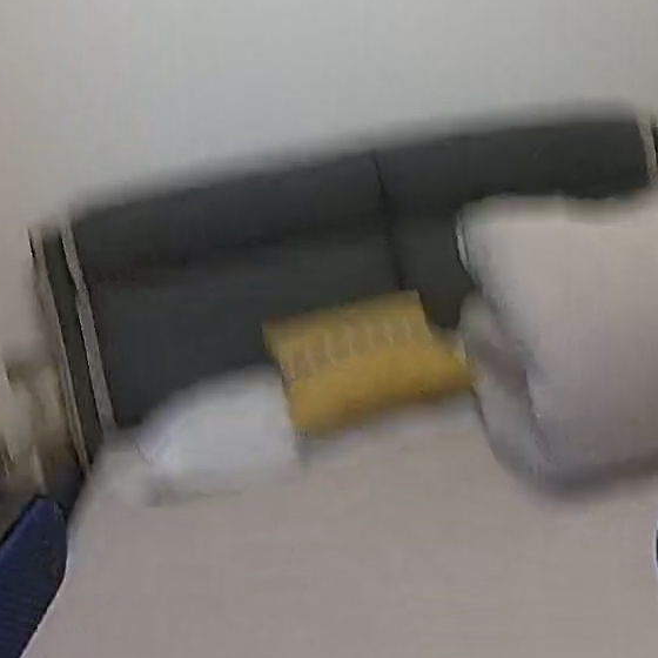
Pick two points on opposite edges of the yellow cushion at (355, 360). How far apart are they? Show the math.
Actual size ≈ 38.0 cm
Opposite edges: (284, 383), (438, 334)
Size in the image = √((438 - 284)² + (383 - 334)²) = 162 px
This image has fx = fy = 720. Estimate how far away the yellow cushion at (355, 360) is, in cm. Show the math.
Depth = focal length × actual size / size in the image = 720 × 38.0 / 162 = 168.9 cm
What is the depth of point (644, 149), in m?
2.229
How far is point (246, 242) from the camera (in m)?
2.024
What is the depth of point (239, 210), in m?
2.008
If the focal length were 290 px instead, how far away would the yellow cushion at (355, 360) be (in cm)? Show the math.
Depth = focal length × actual size / size in the image = 290 × 38.0 / 162 = 68.0 cm
